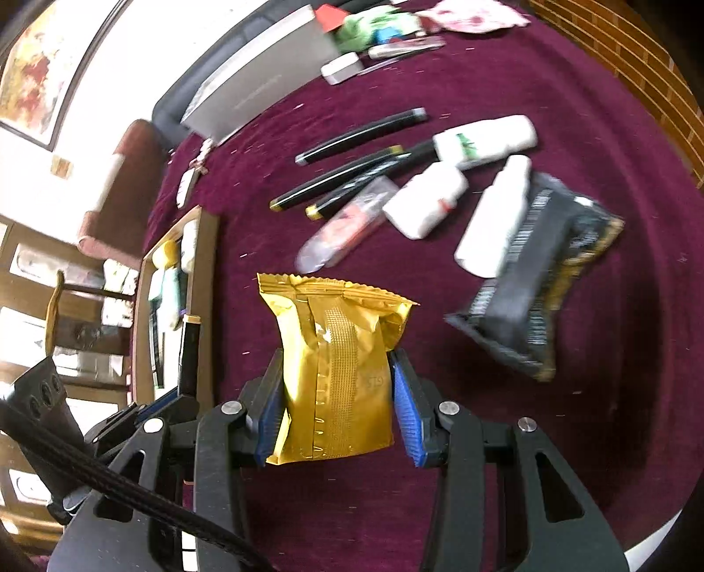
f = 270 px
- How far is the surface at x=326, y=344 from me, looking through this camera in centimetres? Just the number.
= 9.3
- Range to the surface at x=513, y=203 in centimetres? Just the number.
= 13.9
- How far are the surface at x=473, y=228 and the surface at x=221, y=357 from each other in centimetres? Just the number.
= 27.4
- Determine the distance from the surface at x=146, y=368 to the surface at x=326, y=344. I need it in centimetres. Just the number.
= 43.2
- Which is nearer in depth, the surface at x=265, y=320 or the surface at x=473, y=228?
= surface at x=473, y=228
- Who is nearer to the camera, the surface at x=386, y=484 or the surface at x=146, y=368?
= surface at x=386, y=484
